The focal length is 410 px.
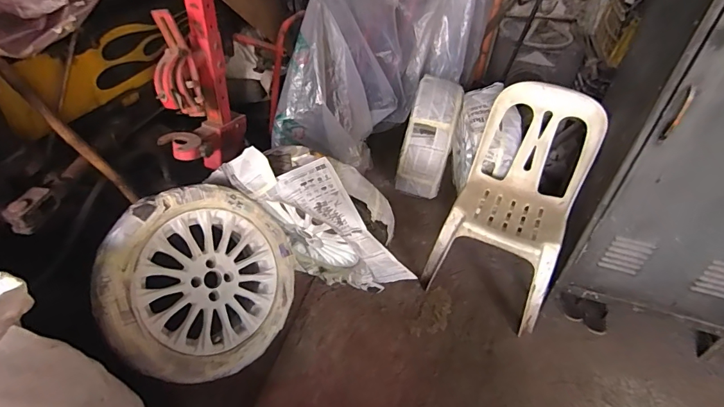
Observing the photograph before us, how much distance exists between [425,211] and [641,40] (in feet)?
3.796

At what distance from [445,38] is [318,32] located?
89.7 centimetres

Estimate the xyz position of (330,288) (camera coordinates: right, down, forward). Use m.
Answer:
(-0.136, 0.363, 1.731)

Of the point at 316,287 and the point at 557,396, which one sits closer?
the point at 557,396

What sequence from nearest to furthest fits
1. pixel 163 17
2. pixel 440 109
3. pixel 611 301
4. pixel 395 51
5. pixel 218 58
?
pixel 163 17, pixel 218 58, pixel 611 301, pixel 440 109, pixel 395 51

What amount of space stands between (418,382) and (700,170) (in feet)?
3.670

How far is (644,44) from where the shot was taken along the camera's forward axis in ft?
4.754

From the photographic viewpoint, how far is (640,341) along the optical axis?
1705mm

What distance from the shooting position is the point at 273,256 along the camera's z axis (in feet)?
4.786

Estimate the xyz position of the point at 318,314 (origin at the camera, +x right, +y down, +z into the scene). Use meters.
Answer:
(-0.177, 0.445, 1.629)

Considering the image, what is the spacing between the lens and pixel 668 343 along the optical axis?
169.5 cm

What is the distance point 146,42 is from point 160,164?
463 millimetres

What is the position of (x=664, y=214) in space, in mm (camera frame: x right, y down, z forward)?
(996, 37, 1334)

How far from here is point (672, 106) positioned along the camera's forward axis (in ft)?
3.661

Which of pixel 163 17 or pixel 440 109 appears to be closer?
pixel 163 17

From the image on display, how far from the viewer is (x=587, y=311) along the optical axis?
1780 millimetres

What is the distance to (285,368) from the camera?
57.28 inches

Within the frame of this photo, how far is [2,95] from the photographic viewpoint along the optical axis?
1.107m

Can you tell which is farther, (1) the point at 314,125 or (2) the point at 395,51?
(2) the point at 395,51

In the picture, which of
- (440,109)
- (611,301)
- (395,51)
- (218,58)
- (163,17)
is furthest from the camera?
(395,51)

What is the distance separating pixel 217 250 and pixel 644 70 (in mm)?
1603

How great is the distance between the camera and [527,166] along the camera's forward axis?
1708 mm

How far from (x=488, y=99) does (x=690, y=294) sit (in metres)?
1.108
